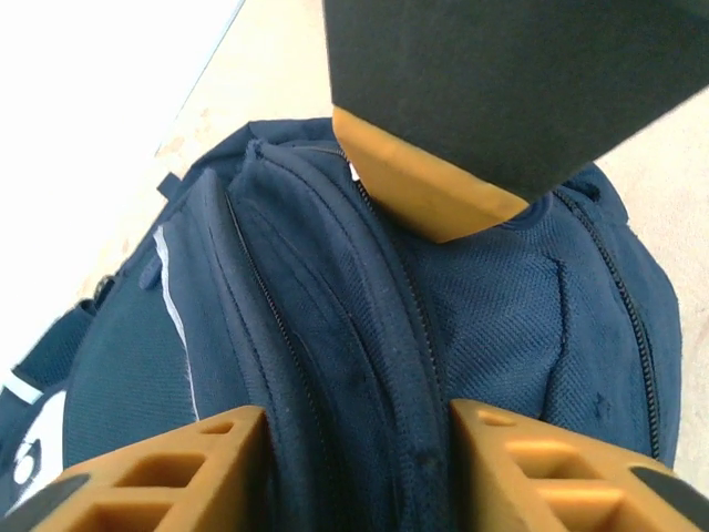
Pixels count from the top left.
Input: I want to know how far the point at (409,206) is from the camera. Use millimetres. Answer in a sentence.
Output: The camera is separated from the point at (409,206) by 88 mm.
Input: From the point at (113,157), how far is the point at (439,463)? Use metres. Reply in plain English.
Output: Straight-line distance, the point at (113,157) to the point at (439,463): 0.572 m.
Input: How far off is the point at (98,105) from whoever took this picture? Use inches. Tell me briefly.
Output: The point at (98,105) is at a depth of 19.8 in.
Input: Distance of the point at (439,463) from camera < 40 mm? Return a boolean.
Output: False
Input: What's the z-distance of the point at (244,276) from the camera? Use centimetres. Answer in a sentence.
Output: The range from the camera to the point at (244,276) is 10.2 cm.
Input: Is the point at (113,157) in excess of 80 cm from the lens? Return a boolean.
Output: False
